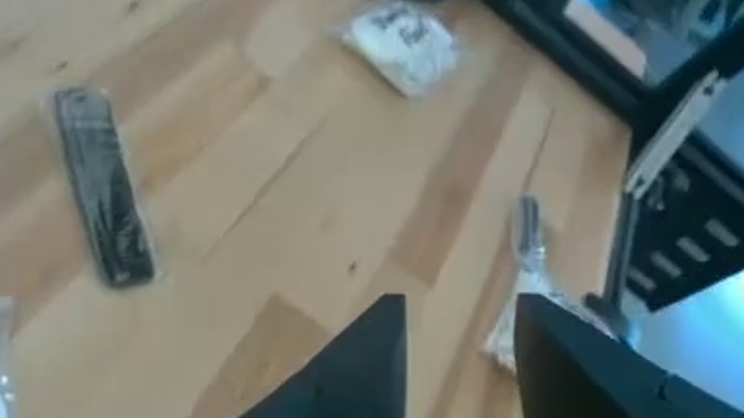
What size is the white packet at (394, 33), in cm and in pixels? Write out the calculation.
Real span ≈ 8.5 cm
Edge pixels: (367, 9), (442, 76)
Apparent span = √((442 − 367)² + (76 − 9)²) = 101 px
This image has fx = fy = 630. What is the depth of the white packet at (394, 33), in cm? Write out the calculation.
Distance from the camera = focal length × real span ÷ apparent span = 630 × 8.5 ÷ 101 = 53.0 cm
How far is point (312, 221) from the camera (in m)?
0.414
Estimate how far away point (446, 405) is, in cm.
39.6
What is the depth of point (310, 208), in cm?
41.9
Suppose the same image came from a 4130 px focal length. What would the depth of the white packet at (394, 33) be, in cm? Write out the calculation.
Distance from the camera = focal length × real span ÷ apparent span = 4130 × 8.5 ÷ 101 = 347.6 cm
